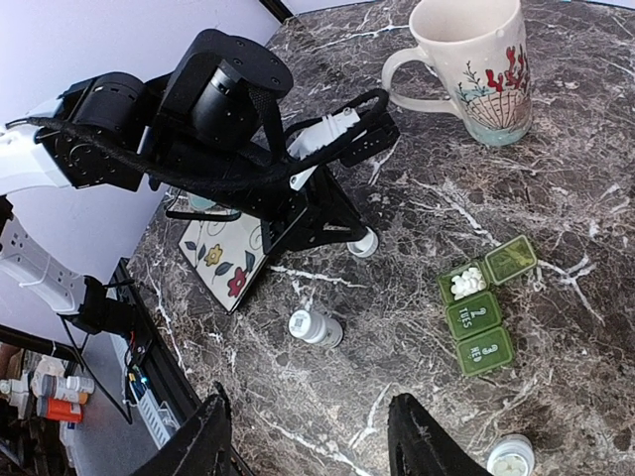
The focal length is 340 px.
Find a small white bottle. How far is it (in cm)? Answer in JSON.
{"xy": [316, 329], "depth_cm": 29.2}
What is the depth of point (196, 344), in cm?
44.4
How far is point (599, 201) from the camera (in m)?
0.214
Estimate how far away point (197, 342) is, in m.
0.444
